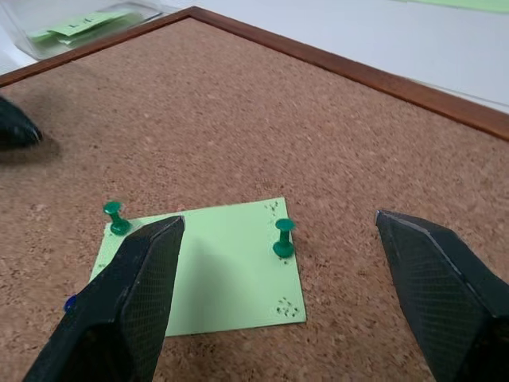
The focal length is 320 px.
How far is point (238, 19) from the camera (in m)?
0.316
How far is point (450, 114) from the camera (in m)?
0.157
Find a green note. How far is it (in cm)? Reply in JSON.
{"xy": [234, 284], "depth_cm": 10.7}
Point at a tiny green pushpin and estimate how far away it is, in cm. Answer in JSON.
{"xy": [283, 248], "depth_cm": 11.1}
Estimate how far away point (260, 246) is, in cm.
11.6
